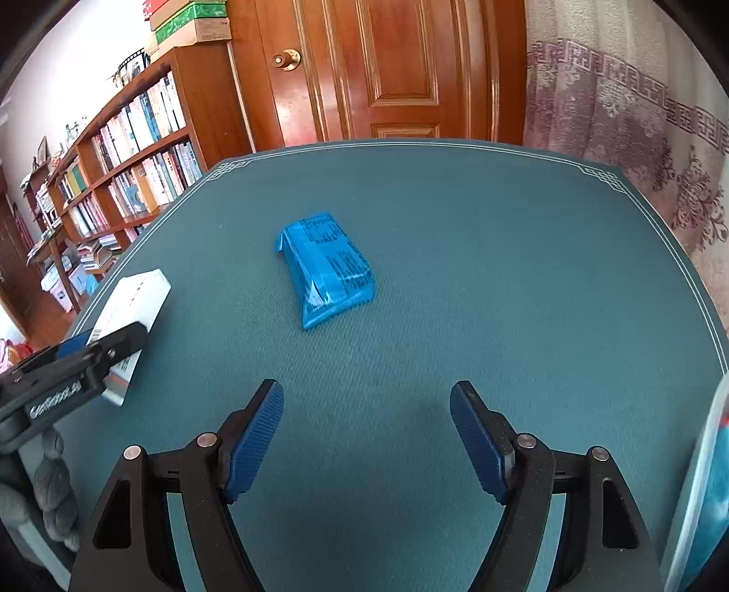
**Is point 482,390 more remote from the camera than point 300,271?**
no

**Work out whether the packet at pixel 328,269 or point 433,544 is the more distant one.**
the packet at pixel 328,269

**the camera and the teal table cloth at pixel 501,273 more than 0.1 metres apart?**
yes

